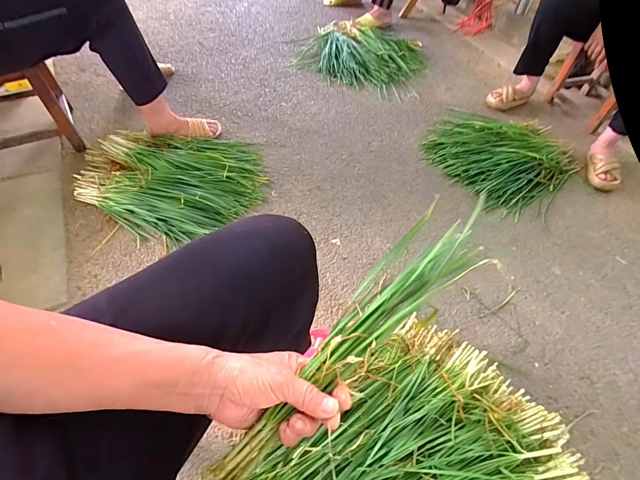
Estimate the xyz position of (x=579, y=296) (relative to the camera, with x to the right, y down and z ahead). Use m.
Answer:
(0.746, 0.162, 1.018)

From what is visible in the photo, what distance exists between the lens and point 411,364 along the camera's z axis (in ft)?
2.375

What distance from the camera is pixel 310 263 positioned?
42.9cm

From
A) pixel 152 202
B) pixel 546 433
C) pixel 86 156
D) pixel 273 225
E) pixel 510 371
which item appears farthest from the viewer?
pixel 86 156

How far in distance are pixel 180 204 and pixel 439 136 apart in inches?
43.05

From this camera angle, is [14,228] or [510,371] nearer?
[510,371]

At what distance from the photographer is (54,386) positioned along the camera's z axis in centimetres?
27.4

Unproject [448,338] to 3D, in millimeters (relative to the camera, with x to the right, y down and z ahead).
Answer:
(286, 221, 791)

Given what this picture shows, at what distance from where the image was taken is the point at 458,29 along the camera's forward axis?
7.979 ft

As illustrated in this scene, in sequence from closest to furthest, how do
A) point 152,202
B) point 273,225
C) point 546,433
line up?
point 273,225
point 546,433
point 152,202

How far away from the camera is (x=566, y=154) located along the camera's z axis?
53.36 inches

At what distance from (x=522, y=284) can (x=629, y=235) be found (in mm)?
494

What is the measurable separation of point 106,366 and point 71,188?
3.462ft

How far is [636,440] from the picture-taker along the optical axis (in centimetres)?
78.7

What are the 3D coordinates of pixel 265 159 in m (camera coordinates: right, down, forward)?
(-0.226, -0.335, 1.473)

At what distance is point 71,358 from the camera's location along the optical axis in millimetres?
277

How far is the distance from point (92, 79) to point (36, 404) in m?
1.583

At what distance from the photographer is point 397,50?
2.275 meters

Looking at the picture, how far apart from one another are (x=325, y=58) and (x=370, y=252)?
2035mm

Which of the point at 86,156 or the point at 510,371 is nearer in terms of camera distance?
the point at 510,371

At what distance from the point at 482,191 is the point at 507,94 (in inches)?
26.04

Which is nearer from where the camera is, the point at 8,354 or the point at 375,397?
the point at 8,354

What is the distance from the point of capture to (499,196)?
1250 millimetres
